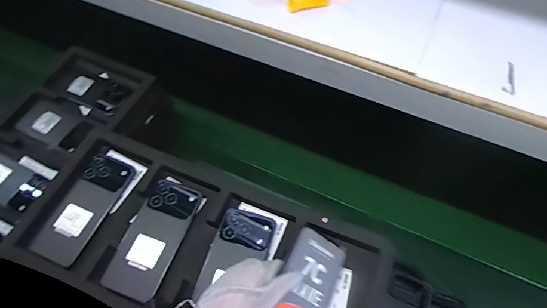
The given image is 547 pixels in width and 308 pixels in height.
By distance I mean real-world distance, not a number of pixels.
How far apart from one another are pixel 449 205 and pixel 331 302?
1.748ft

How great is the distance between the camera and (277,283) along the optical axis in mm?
407

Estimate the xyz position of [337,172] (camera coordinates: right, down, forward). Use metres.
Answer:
(0.160, 0.047, 0.917)

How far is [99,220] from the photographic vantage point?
20.26 inches

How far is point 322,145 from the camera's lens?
897mm

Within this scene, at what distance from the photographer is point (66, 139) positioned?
69.5cm

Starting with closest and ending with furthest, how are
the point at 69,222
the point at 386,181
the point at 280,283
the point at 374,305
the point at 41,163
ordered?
the point at 280,283, the point at 374,305, the point at 69,222, the point at 41,163, the point at 386,181

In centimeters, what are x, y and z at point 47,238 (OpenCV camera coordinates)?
(-31.0, 11.6, 49.8)

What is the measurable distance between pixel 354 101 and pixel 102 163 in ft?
1.83

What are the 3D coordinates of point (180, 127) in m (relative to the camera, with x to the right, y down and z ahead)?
(-0.199, -0.057, 0.781)

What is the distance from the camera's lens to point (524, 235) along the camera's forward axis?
0.77 metres

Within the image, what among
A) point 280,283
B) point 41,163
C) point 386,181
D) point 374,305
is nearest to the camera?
point 280,283

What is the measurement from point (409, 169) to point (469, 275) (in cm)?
26.3

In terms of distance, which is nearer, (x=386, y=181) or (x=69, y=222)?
(x=69, y=222)

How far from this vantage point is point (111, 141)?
1.865ft

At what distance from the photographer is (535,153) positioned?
21.03 inches

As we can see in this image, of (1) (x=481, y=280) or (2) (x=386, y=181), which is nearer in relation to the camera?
(1) (x=481, y=280)

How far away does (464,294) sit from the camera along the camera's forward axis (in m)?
0.78

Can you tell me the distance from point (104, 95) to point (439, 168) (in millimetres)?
763

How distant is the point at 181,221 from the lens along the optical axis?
51.2cm

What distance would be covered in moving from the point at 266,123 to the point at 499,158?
519 millimetres

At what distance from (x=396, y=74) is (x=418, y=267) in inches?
20.83

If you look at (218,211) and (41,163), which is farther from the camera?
(41,163)
